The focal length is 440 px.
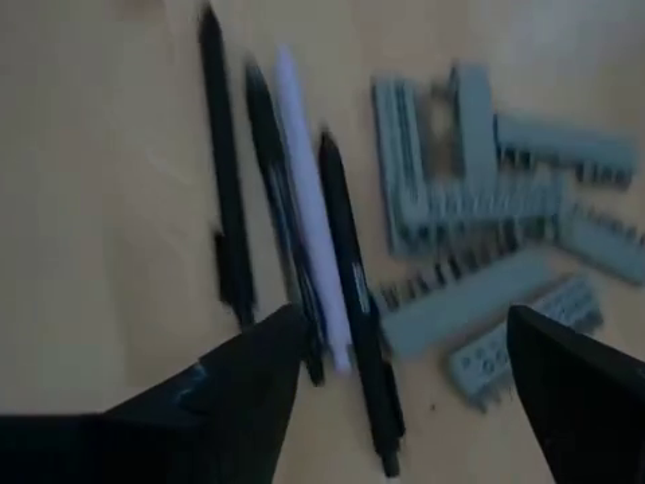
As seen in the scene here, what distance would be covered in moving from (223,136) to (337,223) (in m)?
0.061

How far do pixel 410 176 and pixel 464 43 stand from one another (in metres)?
0.089

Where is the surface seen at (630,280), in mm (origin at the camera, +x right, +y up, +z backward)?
(150, -19, -199)

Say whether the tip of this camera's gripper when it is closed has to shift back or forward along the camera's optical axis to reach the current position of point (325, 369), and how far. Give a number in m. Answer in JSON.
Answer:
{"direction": "forward", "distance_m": 0.067}

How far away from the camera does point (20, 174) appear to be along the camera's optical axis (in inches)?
6.92

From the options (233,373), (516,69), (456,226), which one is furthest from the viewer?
(516,69)

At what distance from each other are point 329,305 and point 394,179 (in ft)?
0.207

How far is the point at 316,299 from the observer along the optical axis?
0.589ft

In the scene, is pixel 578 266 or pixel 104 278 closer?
pixel 104 278

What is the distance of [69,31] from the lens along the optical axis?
19.2 centimetres

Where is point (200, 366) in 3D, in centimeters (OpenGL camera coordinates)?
(-2.0, -2.0, -7.3)

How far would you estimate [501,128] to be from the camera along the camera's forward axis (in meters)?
0.208

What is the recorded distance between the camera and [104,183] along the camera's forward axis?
7.07 inches

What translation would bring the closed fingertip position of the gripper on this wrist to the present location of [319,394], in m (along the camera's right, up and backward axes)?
(-0.022, -0.041, -0.065)

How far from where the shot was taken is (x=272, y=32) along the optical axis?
208 mm

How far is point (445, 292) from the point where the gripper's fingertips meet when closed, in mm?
83

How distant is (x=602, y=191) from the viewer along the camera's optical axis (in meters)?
0.218

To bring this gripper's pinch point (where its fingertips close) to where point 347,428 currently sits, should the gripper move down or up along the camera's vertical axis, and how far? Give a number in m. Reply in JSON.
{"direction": "down", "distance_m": 0.054}

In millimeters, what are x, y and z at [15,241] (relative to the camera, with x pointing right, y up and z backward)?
(-112, 0, -170)

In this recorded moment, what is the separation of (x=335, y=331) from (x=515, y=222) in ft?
0.313

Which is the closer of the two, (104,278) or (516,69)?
(104,278)

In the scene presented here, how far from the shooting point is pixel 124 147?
184 mm

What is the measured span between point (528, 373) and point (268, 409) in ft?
0.185

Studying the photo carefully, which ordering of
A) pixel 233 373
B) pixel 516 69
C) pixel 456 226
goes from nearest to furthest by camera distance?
pixel 233 373
pixel 456 226
pixel 516 69

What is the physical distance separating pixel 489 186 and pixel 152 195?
142mm

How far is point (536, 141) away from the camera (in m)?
0.209

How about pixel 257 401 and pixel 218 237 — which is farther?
pixel 218 237
